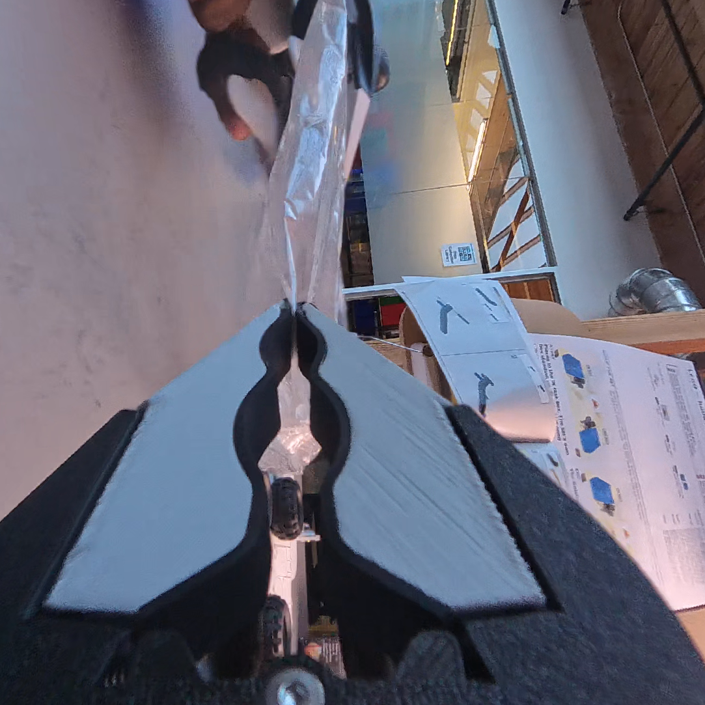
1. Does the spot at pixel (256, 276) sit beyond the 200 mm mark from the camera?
yep
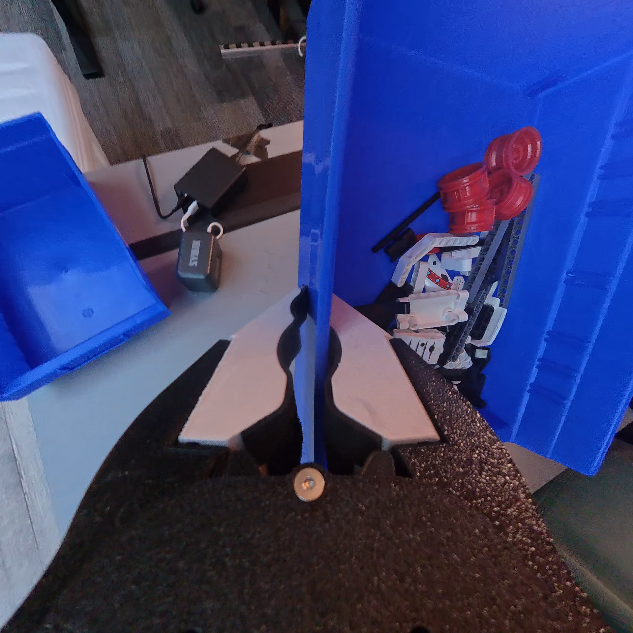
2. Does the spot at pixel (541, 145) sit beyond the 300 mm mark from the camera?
nope
